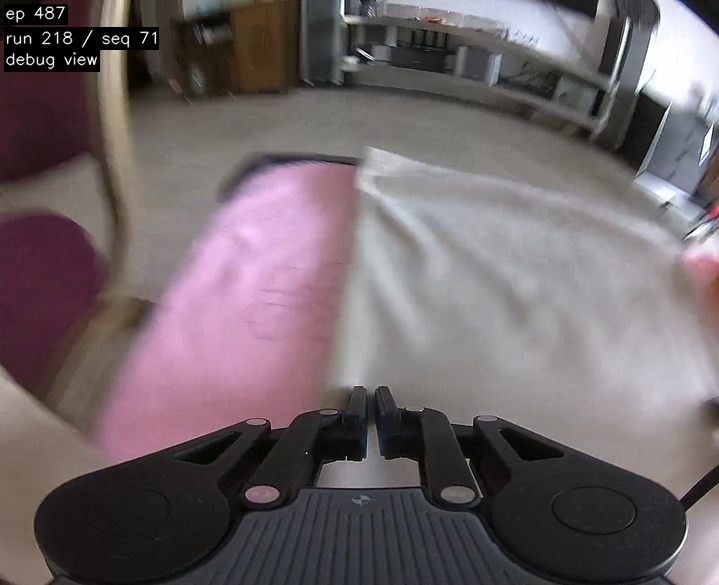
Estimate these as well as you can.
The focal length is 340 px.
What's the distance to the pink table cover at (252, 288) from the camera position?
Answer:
The camera is separated from the pink table cover at (252, 288) by 0.203 meters.
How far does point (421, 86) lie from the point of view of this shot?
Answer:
The picture puts point (421, 86) at a depth of 1.597 meters.
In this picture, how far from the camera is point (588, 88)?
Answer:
The camera is separated from point (588, 88) by 1.268 meters.
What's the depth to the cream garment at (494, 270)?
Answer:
The range from the camera to the cream garment at (494, 270) is 0.220 meters.
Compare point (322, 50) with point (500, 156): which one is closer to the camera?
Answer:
Measured from the camera, the closer of point (322, 50) and point (500, 156) is point (500, 156).
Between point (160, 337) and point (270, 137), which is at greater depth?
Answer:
Comparing point (270, 137) and point (160, 337), the more distant object is point (270, 137).
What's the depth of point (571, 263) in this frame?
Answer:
In camera coordinates, point (571, 263) has a depth of 0.232 meters.
